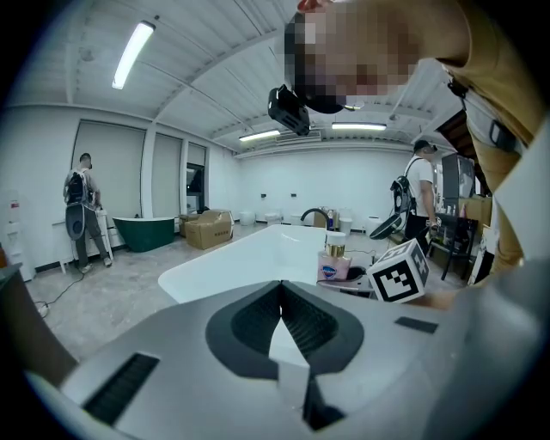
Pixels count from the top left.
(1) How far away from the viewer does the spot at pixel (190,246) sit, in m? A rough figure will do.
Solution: ~2.2 metres
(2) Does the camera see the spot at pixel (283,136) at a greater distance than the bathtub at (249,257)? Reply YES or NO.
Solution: YES
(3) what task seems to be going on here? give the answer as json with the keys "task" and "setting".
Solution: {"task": "people seem to be collecting hand-held gripper demonstrations, perhaps of handling items by a white tub", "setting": "a white-walled room with tubs and cardboard boxes"}
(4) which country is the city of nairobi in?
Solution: nairobi is in kenya.
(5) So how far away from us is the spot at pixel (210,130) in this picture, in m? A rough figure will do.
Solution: ~2.9 metres
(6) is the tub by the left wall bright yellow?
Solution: no, the tub by the left wall is dark green.
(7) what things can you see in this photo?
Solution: there's a gripper, a white tub-like surface, a cube with a black and white marker, a pink item, cardboard boxes, a green tub, ceiling lights and a few people.
